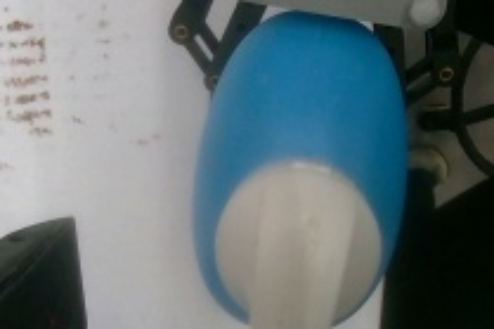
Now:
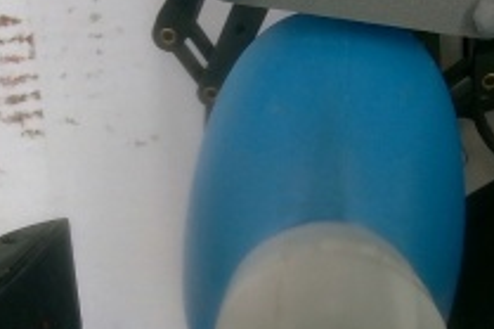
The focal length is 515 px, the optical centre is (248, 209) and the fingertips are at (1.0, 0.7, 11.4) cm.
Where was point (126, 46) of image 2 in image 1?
[131, 50]
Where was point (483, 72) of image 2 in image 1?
[440, 67]
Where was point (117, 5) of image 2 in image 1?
[124, 13]
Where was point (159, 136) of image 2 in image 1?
[160, 135]
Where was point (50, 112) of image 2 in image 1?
[58, 111]
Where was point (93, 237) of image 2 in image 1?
[95, 231]
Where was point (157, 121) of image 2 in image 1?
[158, 122]
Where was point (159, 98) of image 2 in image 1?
[161, 99]
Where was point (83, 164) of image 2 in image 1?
[89, 161]
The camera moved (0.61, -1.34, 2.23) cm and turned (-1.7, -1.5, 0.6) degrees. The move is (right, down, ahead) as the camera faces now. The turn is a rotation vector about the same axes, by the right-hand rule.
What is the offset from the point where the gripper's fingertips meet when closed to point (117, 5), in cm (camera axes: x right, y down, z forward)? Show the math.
In image 1: (124, 13)
Lens distortion: small
With the camera's turn undone = (124, 13) rotated by (1.7, 1.5, -0.6) degrees = (135, -2)
Parallax in x = 135 - 117 = 18 px
Pixels from centre = 135 - 248 = -113 px
Depth = (focal length * move right - pixels from centre * move ahead) / parallax = (515 * 0.61 - (-113) * 2.23) / 18 = (314.15 - (-251.99)) / 18 = 566.14 / 18 = 31.5 cm
Right of the camera = (x - centre x) * depth / focal length = (117 - 248) * 31.5 / 515 = -8.0 cm
Down from the camera = (y - centre y) * depth / focal length = (5 - 209) * 31.5 / 515 = -12.5 cm
From the fingertips = (right, down, depth) - fingertips = (-8.0, -12.5, 31.5) - (1.0, 0.7, 11.4) = (-9.0, -13.2, 20.1) cm
Between the fingers? no
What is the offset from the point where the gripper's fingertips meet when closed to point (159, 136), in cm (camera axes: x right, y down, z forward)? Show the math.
In image 1: (160, 135)
Lens distortion: small
With the camera's turn undone = (160, 135) rotated by (1.7, 1.5, -0.6) degrees = (173, 121)
Parallax in y = 121 - 136 = -15 px
Pixels from centre = 121 - 209 = -88 px
Depth = (focal length * move down - pixels from centre * move ahead) / parallax = (515 * (-1.34) - (-88) * 2.23) / (-15) = (-690.1 - (-196.24)) / (-15) = -493.86 / (-15) = 32.9 cm
Right of the camera = (x - centre x) * depth / focal length = (159 - 248) * 32.9 / 515 = -5.7 cm
Down from the camera = (y - centre y) * depth / focal length = (136 - 209) * 32.9 / 515 = -4.7 cm
From the fingertips = (right, down, depth) - fingertips = (-5.7, -4.7, 32.9) - (1.0, 0.7, 11.4) = (-6.7, -5.4, 21.5) cm
Between the fingers? no
